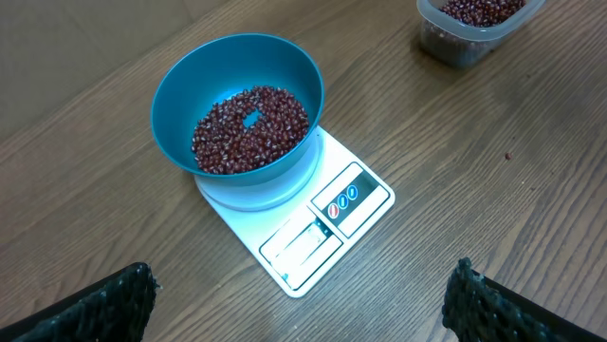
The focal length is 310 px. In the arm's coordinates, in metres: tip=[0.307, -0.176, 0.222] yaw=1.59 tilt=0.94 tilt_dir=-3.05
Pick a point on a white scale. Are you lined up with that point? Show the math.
White scale: pixel (285, 251)
Where the gripper would land if lowered vertically: (325, 316)
Offset right in the image ≈ -0.038 m
Offset up in the image ≈ 0.059 m
Image right, in the arm's axes = (cos(yaw), sin(yaw)) = (cos(1.59), sin(1.59)) = (-0.019, 1.000)
Image up, in the arm's axes = (-sin(yaw), cos(yaw)) = (-1.000, -0.019)
Move = offset right × image right + offset up × image up = -0.038 × (-0.019, 1.000) + 0.059 × (-1.000, -0.019) = (-0.058, -0.039) m
Goal = tip + move = (0.307, -0.176) + (-0.058, -0.039) = (0.249, -0.215) m
Length of the move = √((-0.058)² + (-0.039)²) = 0.070 m
Lined up (within 0.02 m)? 0.070 ≥ 0.02, so no
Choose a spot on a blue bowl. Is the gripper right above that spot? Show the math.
Blue bowl: pixel (181, 95)
Where the gripper would land if lowered vertically: (325, 316)
Offset right in the image ≈ -0.148 m
Offset up in the image ≈ 0.210 m
Image right, in the arm's axes = (cos(yaw), sin(yaw)) = (cos(1.59), sin(1.59)) = (-0.019, 1.000)
Image up, in the arm's axes = (-sin(yaw), cos(yaw)) = (-1.000, -0.019)
Move = offset right × image right + offset up × image up = -0.148 × (-0.019, 1.000) + 0.210 × (-1.000, -0.019) = (-0.207, -0.152) m
Goal = tip + move = (0.307, -0.176) + (-0.207, -0.152) = (0.100, -0.328) m
Length of the move = √((-0.207)² + (-0.152)²) = 0.257 m
Lined up (within 0.02 m)? 0.257 ≥ 0.02, so no
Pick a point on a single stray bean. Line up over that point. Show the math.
Single stray bean: pixel (507, 157)
Where the gripper would land if lowered vertically: (325, 316)
Offset right in the image ≈ 0.212 m
Offset up in the image ≈ 0.167 m
Image right, in the arm's axes = (cos(yaw), sin(yaw)) = (cos(1.59), sin(1.59)) = (-0.019, 1.000)
Image up, in the arm's axes = (-sin(yaw), cos(yaw)) = (-1.000, -0.019)
Move = offset right × image right + offset up × image up = 0.212 × (-0.019, 1.000) + 0.167 × (-1.000, -0.019) = (-0.171, 0.209) m
Goal = tip + move = (0.307, -0.176) + (-0.171, 0.209) = (0.136, 0.033) m
Length of the move = √((-0.171)² + 0.209²) = 0.270 m
Lined up before the move (within 0.02 m)? 0.270 ≥ 0.02, so no
